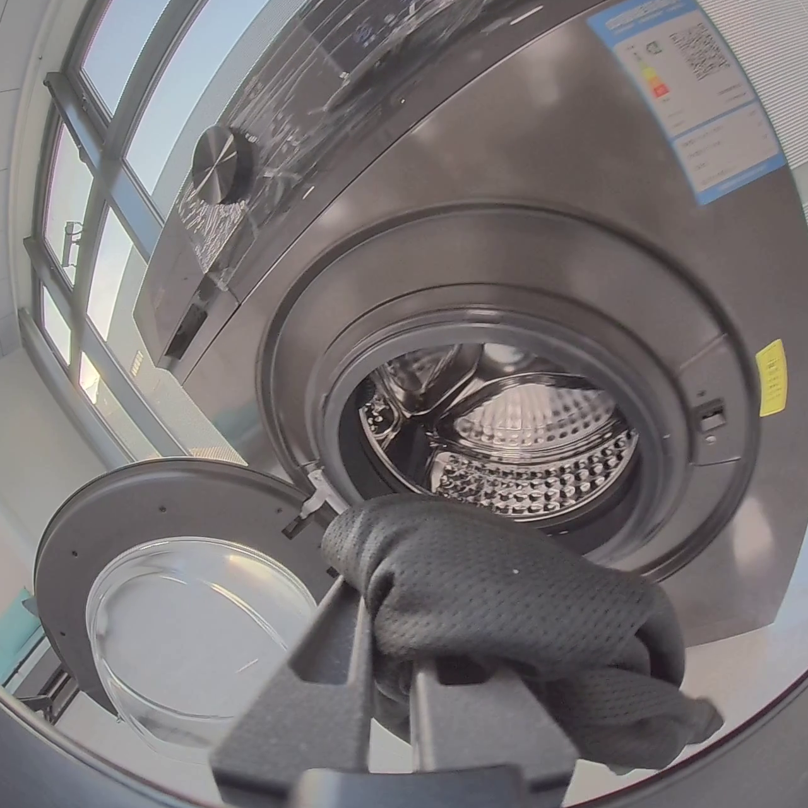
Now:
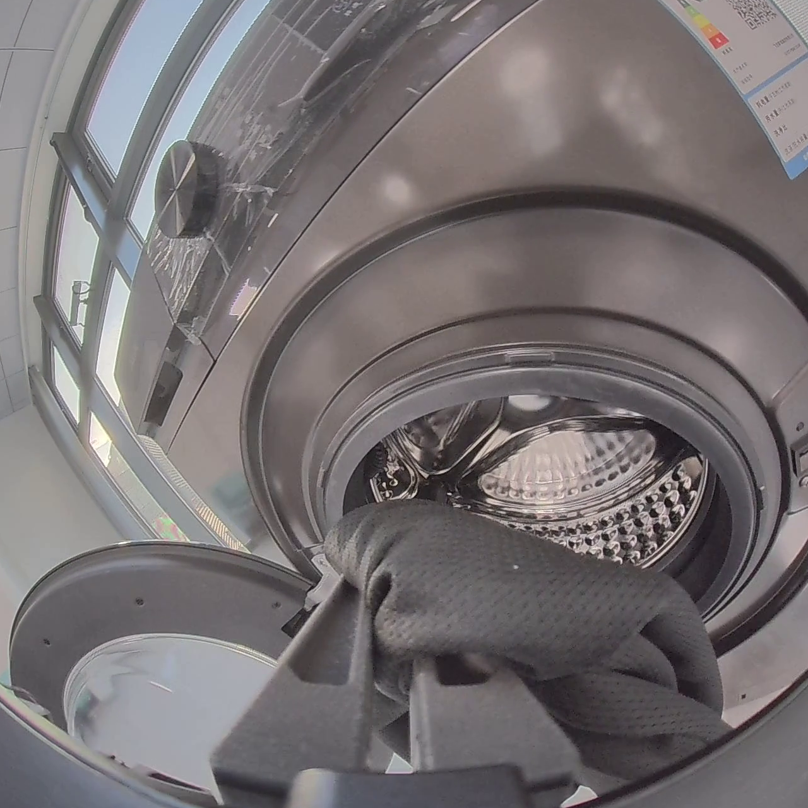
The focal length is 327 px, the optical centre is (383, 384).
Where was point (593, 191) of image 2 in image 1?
[538, 203]
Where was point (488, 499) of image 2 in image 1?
[462, 440]
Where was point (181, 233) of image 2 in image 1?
[219, 202]
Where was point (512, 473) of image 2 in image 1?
[486, 418]
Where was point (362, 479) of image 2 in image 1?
[354, 406]
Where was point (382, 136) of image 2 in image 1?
[388, 146]
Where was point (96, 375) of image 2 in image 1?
[87, 316]
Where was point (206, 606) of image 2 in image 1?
[219, 513]
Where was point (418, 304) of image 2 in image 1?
[406, 272]
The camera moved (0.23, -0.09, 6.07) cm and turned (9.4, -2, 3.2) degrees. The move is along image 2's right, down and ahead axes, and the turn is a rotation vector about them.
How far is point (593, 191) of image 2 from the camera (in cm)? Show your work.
In image 1: (538, 203)
Lens distortion: too large to triangulate
Depth ≈ 10.1 cm
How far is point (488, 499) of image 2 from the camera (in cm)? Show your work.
In image 1: (462, 440)
Lens distortion: small
Without the rotation = (462, 440) rotated by (-9.4, 2, -3.2) degrees = (483, 493)
Shift in y = 493 − 499 = -6 px, too small to triangulate
Depth ≈ 55.4 cm
